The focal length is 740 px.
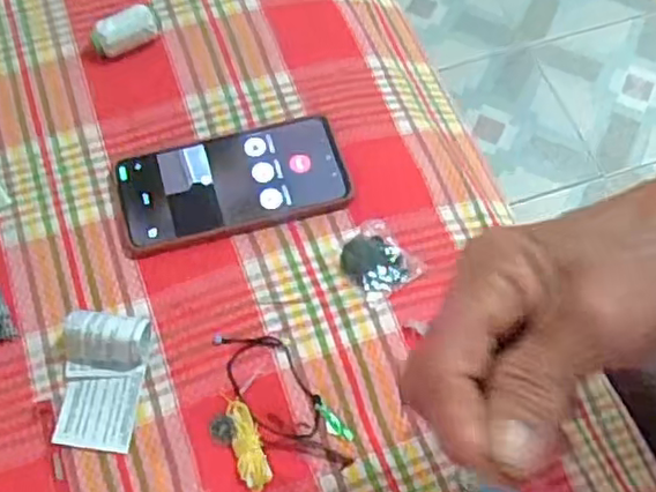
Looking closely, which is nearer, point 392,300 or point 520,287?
point 520,287

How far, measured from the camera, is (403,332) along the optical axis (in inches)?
19.44

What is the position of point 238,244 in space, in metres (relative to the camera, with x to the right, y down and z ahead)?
(-0.062, -0.001, 0.515)

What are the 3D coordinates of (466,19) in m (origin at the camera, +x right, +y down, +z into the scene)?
(0.275, -0.453, 1.500)

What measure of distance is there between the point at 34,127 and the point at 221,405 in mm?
258

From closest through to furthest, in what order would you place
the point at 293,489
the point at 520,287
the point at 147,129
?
the point at 520,287 < the point at 293,489 < the point at 147,129

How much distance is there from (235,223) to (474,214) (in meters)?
0.180

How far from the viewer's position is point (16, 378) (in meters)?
0.470

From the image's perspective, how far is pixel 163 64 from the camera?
0.575 m

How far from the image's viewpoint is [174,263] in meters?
0.510

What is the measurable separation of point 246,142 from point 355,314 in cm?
15.3

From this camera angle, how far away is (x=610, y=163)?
1.361 metres

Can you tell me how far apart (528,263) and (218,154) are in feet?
1.084

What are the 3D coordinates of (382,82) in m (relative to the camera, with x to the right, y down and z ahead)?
(0.044, -0.132, 0.604)

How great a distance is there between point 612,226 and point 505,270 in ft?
0.129

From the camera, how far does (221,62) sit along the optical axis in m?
0.583

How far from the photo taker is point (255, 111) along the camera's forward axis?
56.6 centimetres

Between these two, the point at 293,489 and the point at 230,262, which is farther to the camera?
the point at 230,262

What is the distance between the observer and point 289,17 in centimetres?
61.8

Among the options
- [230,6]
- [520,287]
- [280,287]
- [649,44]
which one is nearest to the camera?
[520,287]

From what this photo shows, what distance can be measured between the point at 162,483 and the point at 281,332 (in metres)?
0.118

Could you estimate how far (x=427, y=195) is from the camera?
1.831 feet
